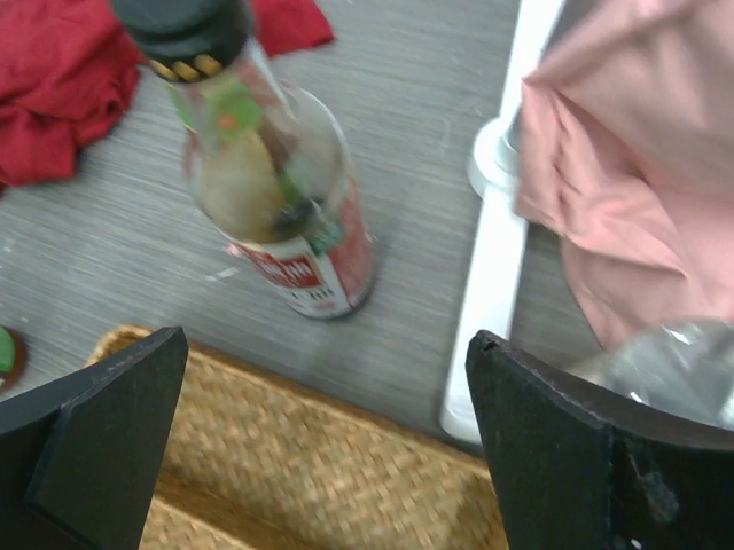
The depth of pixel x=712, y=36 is 17.1 centimetres.
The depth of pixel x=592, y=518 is 8.1 centimetres.
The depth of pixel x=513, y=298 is 31.4 centimetres.
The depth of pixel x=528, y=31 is 37.1 centimetres.
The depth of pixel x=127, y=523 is 10.6 centimetres.
